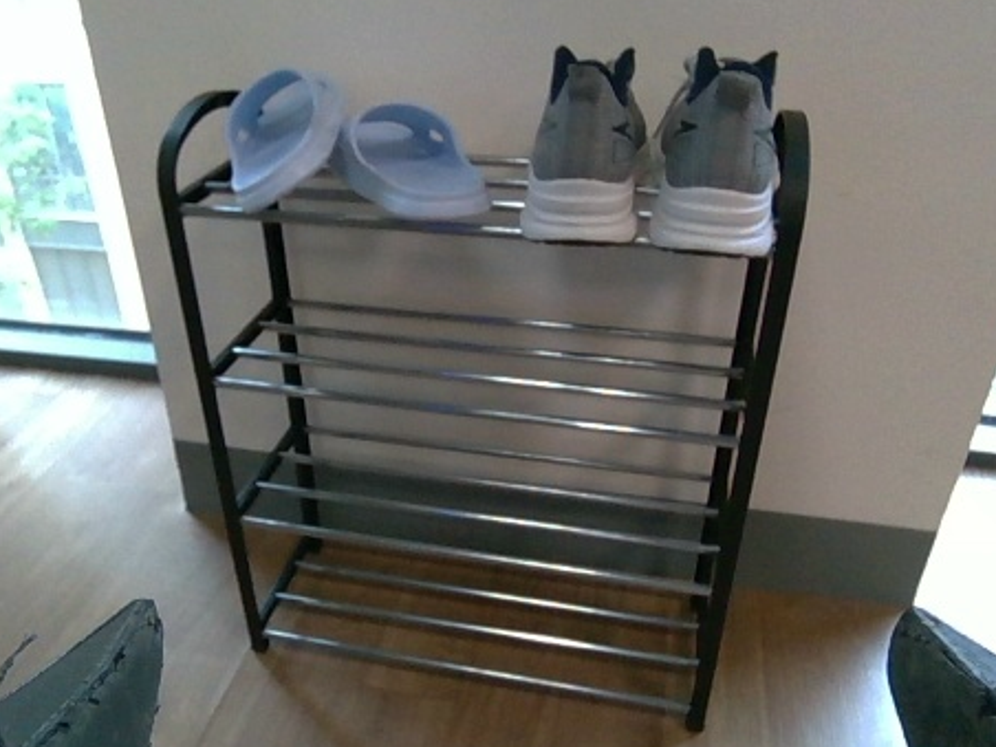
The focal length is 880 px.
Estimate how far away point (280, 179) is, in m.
0.667
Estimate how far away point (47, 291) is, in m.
1.616
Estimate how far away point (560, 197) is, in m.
0.607
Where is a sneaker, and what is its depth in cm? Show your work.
Pixel: (589, 146)
Opposite edges: (577, 238), (594, 63)
Size in pixels = √((594 − 577)² + (238 − 63)²) = 176 px
True size ≈ 12.5 cm
Depth = focal length × true size / size in pixels = 880 × 12.5 / 176 = 62.5 cm
